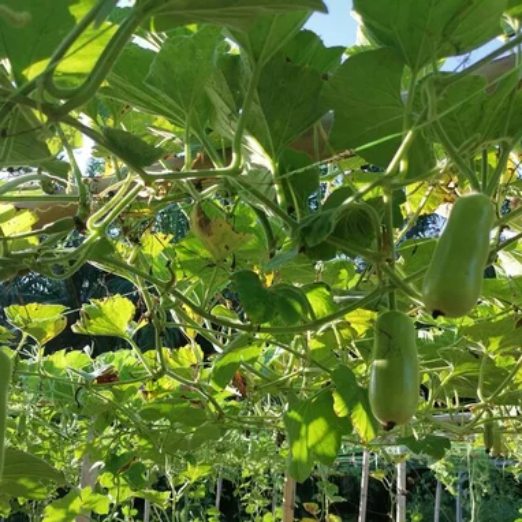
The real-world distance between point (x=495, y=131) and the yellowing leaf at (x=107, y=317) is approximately four feet.
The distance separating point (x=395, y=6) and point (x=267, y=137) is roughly one foot.
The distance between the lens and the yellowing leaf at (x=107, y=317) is nine feet.
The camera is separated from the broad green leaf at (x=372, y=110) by six feet.
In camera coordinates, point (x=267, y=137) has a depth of six feet.
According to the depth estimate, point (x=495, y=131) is six feet from the camera.
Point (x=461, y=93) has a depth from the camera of five feet.
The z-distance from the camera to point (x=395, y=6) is five feet.
